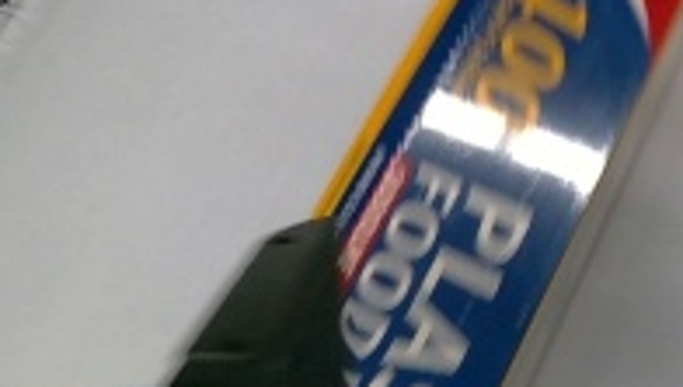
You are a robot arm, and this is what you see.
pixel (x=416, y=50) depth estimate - 168 mm
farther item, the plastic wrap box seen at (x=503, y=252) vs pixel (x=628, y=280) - pixel (x=628, y=280)
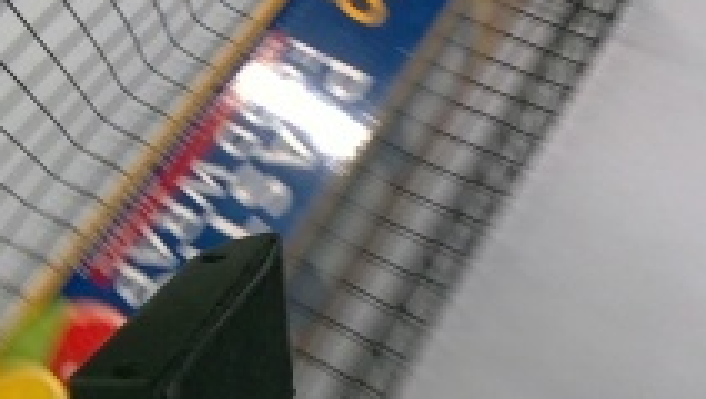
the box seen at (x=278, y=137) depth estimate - 208 mm
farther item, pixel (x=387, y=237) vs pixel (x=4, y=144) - pixel (x=4, y=144)
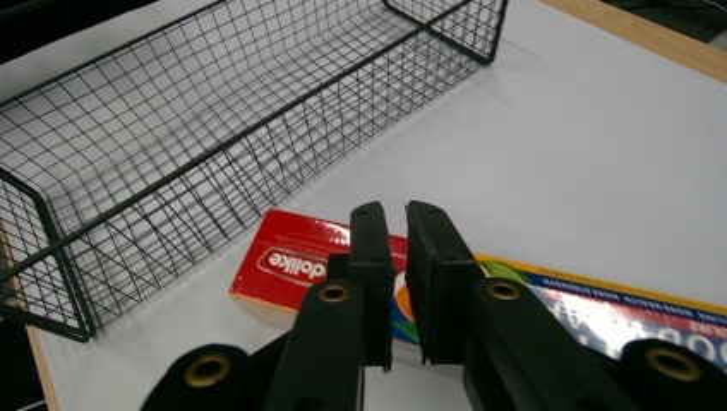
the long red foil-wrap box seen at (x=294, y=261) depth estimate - 190 mm
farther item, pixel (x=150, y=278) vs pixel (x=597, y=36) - pixel (x=597, y=36)
